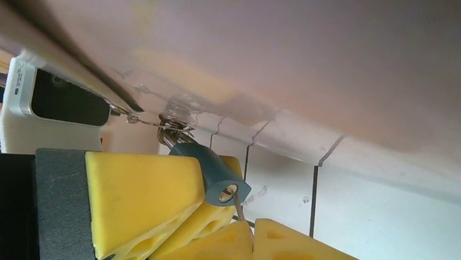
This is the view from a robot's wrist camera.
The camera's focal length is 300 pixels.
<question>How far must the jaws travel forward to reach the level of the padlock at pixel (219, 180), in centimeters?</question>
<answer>2.2 centimeters</answer>
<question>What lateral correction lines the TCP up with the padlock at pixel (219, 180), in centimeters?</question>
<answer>left by 1.2 centimeters</answer>
